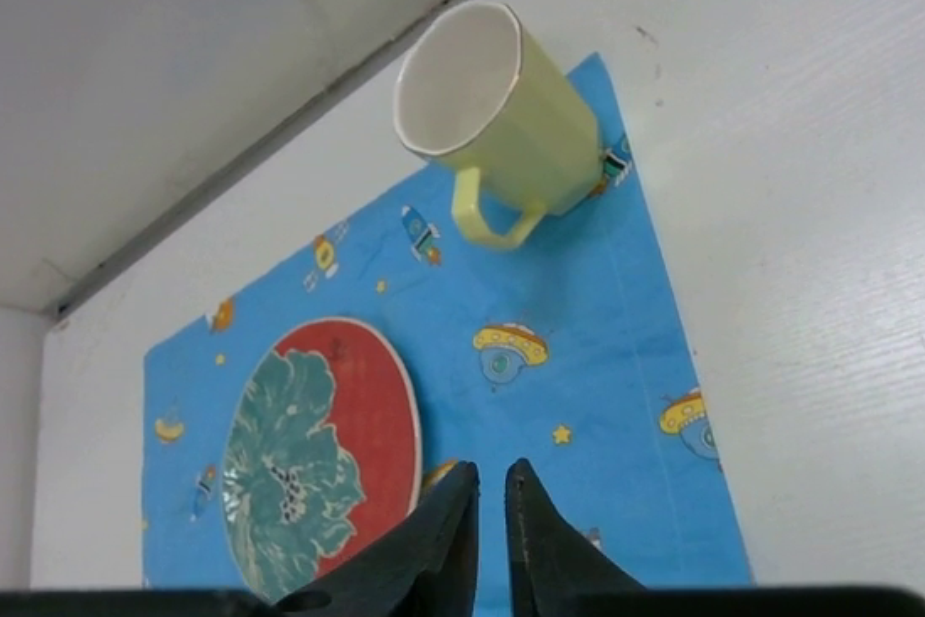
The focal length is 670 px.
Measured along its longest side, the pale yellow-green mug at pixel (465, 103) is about 11.9cm.
